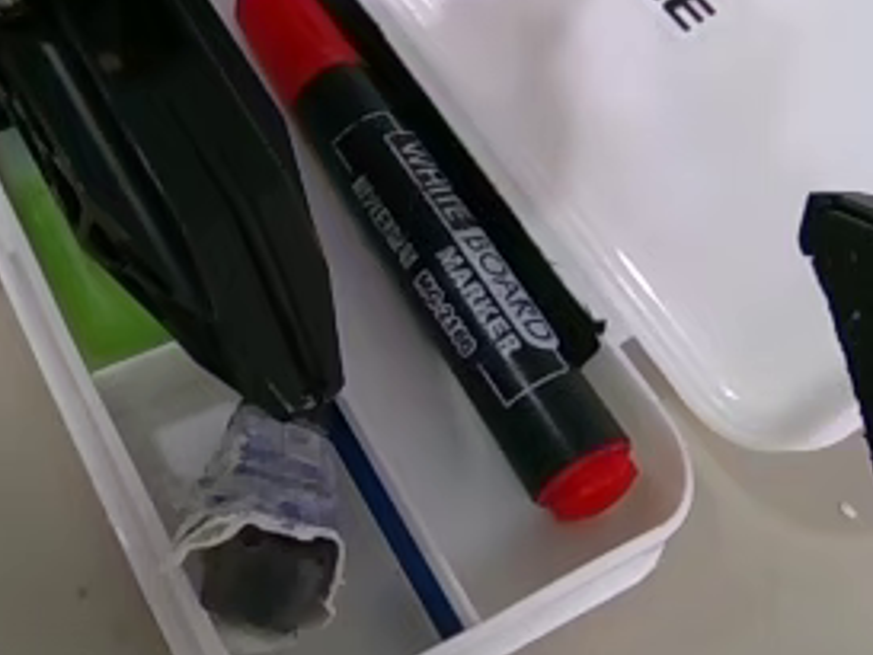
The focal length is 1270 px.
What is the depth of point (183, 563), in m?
0.19
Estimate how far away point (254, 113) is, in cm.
18.1
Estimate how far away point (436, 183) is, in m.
0.23
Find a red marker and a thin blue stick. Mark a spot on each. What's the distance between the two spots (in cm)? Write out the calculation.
Red marker: pixel (433, 250), depth ≈ 22.2 cm
Thin blue stick: pixel (378, 506), depth ≈ 20.4 cm
Gap in the image plane ≈ 4.1 cm
Depth gap = 22.2 - 20.4 = 1.8 cm
Total distance = √(gap in the image plane² + depth gap²) = √(4.1² + 1.8²) = 4.5 cm
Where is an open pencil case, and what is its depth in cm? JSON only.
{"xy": [781, 17], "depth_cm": 20.9}
